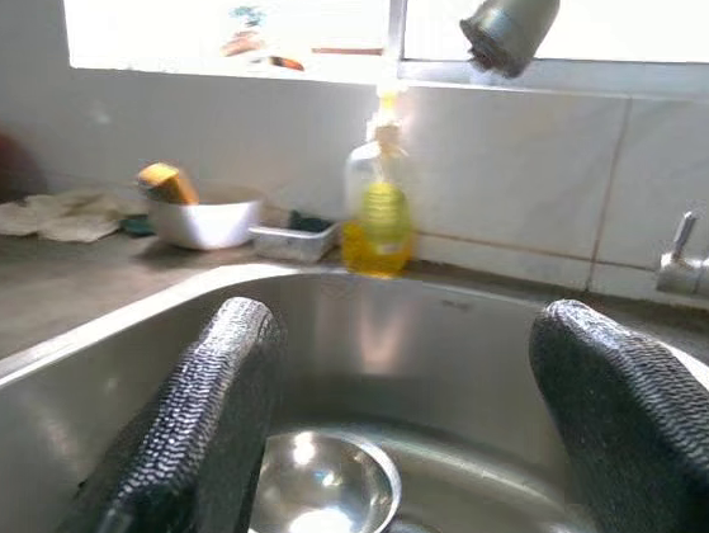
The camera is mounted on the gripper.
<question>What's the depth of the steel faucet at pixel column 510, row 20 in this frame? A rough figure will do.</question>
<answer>29 cm</answer>
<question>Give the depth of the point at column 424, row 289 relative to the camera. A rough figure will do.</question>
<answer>52 cm</answer>
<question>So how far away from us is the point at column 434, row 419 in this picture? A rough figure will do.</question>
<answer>54 cm</answer>
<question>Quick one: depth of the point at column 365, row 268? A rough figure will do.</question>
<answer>54 cm</answer>
